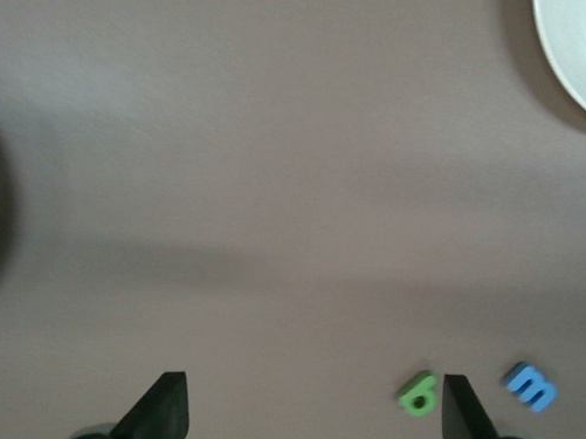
Measured across, the small green letter at (415, 397) comes to 1.2 in.
